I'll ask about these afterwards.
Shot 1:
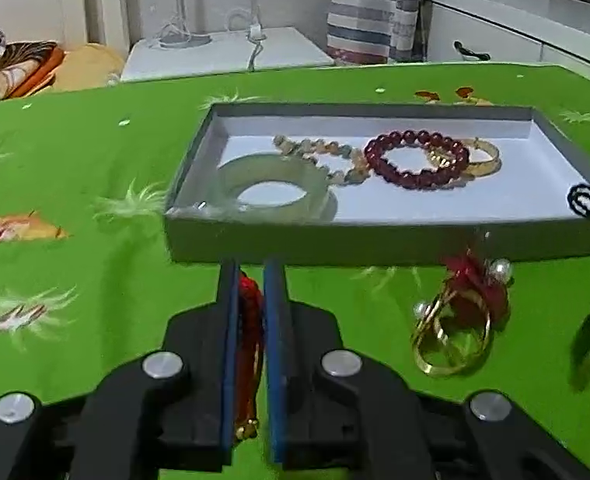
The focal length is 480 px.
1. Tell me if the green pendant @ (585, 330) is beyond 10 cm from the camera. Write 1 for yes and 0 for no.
1
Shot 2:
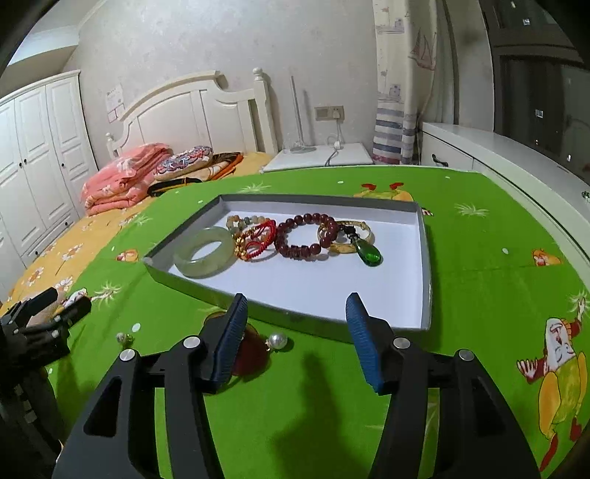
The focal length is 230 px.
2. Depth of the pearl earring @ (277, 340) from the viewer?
15.7 cm
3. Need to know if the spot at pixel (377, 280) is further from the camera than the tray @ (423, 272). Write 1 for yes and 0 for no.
1
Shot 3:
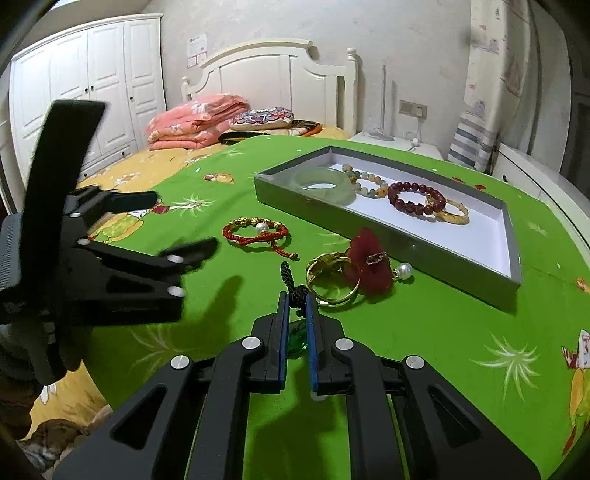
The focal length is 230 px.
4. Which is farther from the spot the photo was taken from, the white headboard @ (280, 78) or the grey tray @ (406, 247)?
The white headboard
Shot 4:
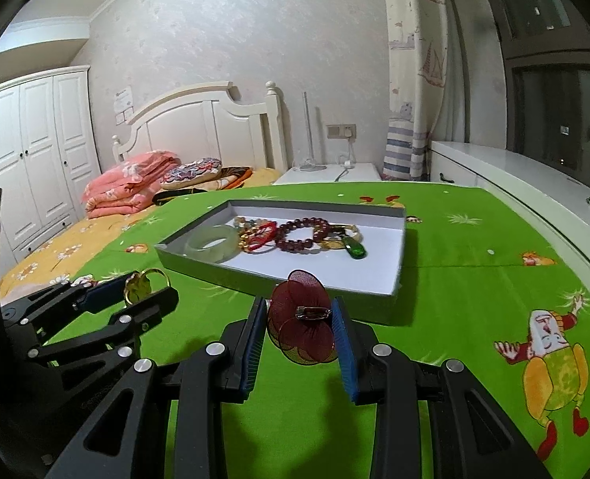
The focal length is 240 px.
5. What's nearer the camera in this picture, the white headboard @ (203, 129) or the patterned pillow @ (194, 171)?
The patterned pillow
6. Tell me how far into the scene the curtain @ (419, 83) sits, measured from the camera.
66.3 cm
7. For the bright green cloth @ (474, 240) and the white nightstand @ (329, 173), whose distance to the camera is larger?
The white nightstand
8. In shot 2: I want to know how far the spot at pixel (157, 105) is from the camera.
121.0 cm
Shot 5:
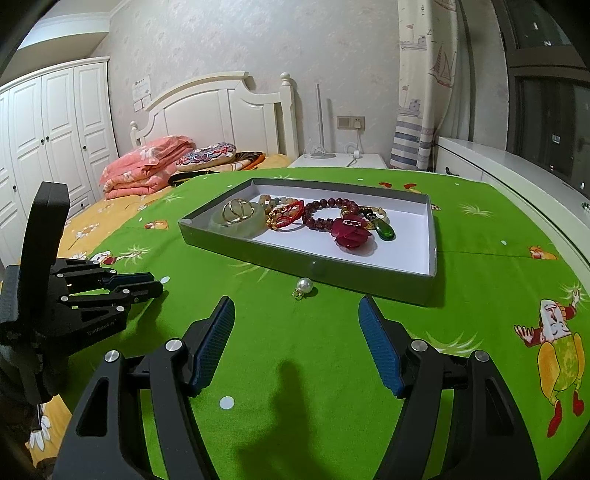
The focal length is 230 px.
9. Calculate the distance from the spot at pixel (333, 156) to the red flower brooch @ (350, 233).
119.5 cm
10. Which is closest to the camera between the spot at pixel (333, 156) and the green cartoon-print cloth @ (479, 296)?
The green cartoon-print cloth @ (479, 296)
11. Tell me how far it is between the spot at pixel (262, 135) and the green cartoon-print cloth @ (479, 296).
151.9 cm
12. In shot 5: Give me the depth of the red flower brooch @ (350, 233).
22.5 cm
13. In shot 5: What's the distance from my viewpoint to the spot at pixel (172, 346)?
6.9 cm
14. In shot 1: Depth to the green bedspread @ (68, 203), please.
31.8 cm
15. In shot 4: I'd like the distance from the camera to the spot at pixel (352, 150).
138.6 cm
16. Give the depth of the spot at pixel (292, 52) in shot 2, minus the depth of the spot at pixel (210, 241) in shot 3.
82.8 cm
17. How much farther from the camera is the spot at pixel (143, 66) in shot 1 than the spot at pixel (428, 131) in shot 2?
45.1 cm
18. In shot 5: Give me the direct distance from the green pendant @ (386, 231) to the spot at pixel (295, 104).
135.3 cm
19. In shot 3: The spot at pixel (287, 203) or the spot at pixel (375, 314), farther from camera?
The spot at pixel (287, 203)
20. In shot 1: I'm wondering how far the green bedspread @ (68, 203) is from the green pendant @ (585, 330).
34.1 cm
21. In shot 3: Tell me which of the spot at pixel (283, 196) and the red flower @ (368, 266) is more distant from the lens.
The spot at pixel (283, 196)
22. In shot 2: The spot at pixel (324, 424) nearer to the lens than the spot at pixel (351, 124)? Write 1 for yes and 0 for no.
1
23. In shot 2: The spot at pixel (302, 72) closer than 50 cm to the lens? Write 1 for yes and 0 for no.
0
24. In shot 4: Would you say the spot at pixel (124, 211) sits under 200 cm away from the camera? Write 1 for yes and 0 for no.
1
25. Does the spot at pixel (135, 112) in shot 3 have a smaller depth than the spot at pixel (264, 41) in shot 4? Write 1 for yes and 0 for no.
0
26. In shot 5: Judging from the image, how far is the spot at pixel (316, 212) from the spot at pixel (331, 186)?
5.2 cm
